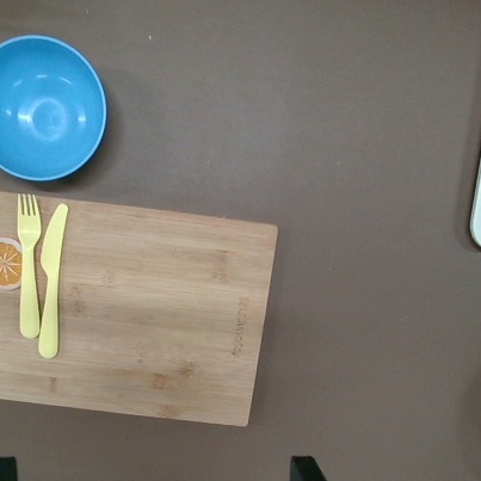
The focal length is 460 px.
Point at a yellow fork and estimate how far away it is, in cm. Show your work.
Position in the image: (30, 227)
Edge pixels: (29, 195), (29, 337)
Span in the image = 337 - 195 = 142 px
Actual span: about 15.7 cm
Depth = focal length * actual span / span in the image = 460 * 15.7 / 142 = 50.9 cm
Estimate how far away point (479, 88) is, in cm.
49.8
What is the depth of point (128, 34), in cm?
48.6
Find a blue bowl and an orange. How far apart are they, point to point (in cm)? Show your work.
Blue bowl: at (35, 92), depth: about 48.0 cm
Orange: at (1, 253), depth: about 50.6 cm
Difference across the image: about 17.2 cm
Depth difference = 50.6 - 48.0 = 2.6 cm
Distance = sqrt(difference across the image^2 + depth difference^2) = sqrt(17.2^2 + 2.6^2) = 17.4 cm
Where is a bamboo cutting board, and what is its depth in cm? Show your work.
Position in the image: (162, 295)
Edge pixels: (107, 410), (132, 208)
Span in the image = sqrt((132 - 107)^2 + (410 - 208)^2) = 204 px
Actual span: about 23.5 cm
Depth = focal length * actual span / span in the image = 460 * 23.5 / 204 = 53.0 cm
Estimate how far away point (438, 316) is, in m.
0.539
